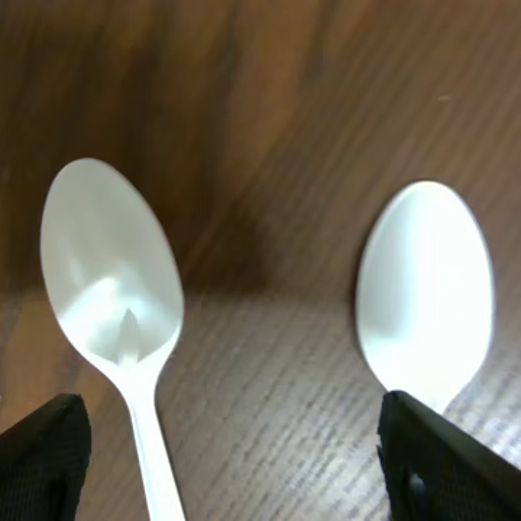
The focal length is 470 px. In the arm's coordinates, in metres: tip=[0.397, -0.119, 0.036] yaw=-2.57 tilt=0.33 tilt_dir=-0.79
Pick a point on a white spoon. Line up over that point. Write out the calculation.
White spoon: at (424, 288)
Where the gripper would land: (237, 356)
Error right in the image ~ 0.054 m
Error up in the image ~ 0.023 m
Image right, in the arm's axes = (cos(yaw), sin(yaw)) = (cos(-2.57), sin(-2.57)) = (-0.841, -0.541)
Image up, in the arm's axes = (-sin(yaw), cos(yaw)) = (0.541, -0.841)
Move = error right * image right + error up * image up = 0.054 * (-0.841, -0.541) + 0.023 * (0.541, -0.841) = (-0.033, -0.049) m
Target = tip + move = (0.397, -0.119) + (-0.033, -0.049) = (0.364, -0.168) m
Length of the move = sqrt((-0.033)**2 + (-0.049)**2) = 0.059 m
Lined up already (within 0.02 m)? 0.059 >= 0.02, so no
